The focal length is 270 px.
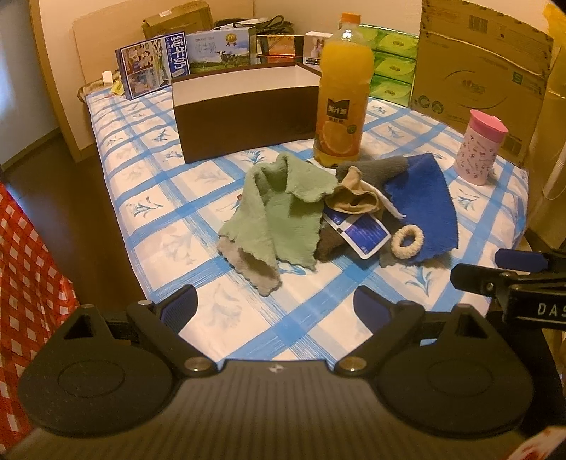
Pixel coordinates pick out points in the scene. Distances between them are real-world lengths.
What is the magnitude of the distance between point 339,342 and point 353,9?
62.24 inches

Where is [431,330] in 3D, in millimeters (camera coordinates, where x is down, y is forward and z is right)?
(38, 78, 56)

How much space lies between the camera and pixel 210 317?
26.6 centimetres

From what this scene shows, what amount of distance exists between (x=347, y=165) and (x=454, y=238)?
187 mm

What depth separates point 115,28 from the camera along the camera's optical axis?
1.062m

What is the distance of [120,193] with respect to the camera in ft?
1.395

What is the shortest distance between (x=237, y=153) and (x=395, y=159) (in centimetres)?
29.6

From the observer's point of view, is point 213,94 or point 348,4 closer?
point 213,94

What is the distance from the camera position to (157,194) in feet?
1.362

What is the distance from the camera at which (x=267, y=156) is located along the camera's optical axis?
488mm

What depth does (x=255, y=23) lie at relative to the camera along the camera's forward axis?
1.350 meters

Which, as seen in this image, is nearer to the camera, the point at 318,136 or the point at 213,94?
the point at 318,136

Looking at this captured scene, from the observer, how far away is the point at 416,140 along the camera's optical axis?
54.8 centimetres

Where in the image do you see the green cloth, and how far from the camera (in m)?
[283, 212], 0.344 m

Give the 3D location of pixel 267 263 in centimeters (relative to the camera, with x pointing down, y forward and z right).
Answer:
(4.1, 27.7, -0.9)

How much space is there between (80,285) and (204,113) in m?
0.971

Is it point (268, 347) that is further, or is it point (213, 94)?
point (213, 94)

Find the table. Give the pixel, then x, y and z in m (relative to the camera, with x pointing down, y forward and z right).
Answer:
[198, 226], at (0.004, 0.362, -0.109)

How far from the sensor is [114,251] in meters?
1.028
